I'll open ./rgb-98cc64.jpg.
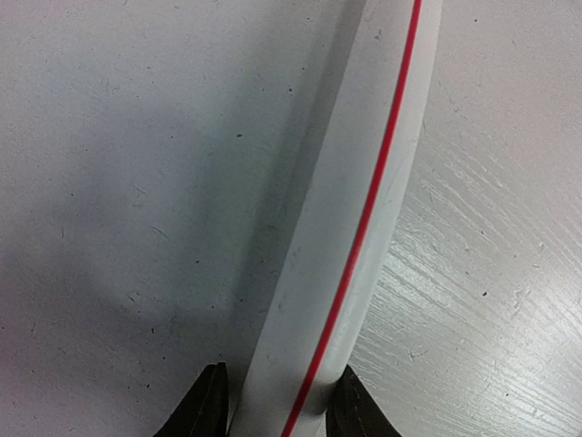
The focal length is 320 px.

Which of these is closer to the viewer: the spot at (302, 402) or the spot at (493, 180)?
spot at (302, 402)

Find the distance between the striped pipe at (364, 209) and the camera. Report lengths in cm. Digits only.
8.6

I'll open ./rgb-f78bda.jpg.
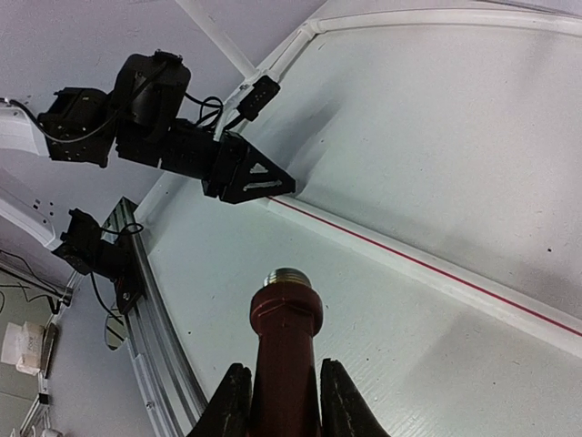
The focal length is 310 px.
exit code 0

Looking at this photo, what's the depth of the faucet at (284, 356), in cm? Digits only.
8.8

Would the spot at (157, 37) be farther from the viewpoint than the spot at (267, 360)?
yes

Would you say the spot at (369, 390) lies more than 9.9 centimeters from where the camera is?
yes

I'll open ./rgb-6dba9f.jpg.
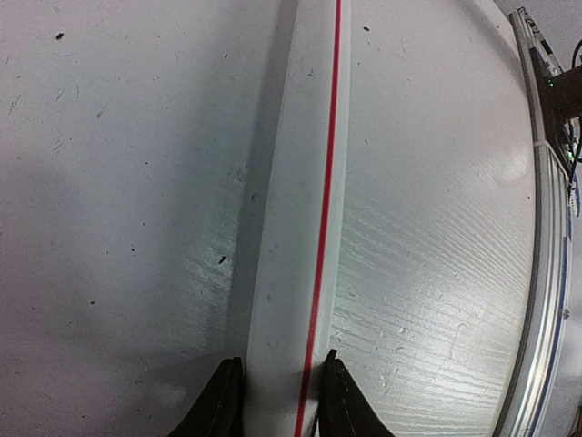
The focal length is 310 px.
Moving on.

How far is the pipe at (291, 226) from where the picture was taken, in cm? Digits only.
9.7

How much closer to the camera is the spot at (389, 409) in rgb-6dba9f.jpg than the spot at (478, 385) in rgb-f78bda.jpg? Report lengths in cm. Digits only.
6.8

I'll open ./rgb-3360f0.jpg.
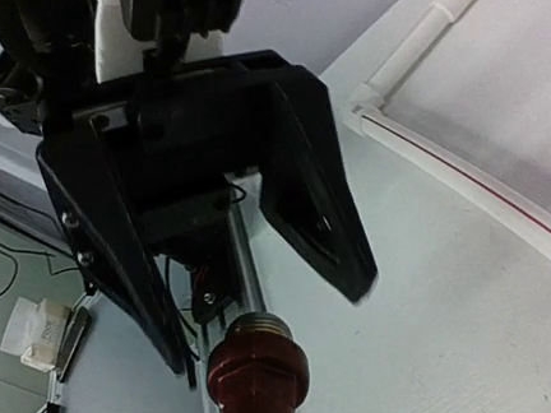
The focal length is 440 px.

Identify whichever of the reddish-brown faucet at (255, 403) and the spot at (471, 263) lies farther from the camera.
spot at (471, 263)

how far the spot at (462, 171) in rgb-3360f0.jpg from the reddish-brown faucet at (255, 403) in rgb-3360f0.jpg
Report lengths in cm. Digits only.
29.6

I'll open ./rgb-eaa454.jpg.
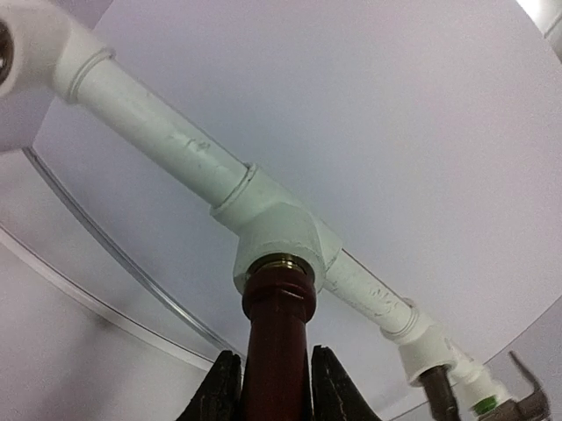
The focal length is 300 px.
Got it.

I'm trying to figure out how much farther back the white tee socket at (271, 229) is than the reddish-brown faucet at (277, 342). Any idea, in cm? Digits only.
4.4

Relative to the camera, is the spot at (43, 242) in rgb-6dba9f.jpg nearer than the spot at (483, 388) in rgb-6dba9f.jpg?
yes

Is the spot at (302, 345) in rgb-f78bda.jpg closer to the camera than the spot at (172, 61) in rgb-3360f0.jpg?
yes

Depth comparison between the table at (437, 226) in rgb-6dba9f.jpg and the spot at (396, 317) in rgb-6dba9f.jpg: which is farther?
table at (437, 226) in rgb-6dba9f.jpg

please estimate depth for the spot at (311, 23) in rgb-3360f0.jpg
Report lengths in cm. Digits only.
58.3

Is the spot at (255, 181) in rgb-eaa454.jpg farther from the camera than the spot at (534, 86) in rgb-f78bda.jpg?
no

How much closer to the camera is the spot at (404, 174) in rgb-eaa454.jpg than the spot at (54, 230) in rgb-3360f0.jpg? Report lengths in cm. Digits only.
20.3

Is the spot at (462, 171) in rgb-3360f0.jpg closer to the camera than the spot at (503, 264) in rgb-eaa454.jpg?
yes

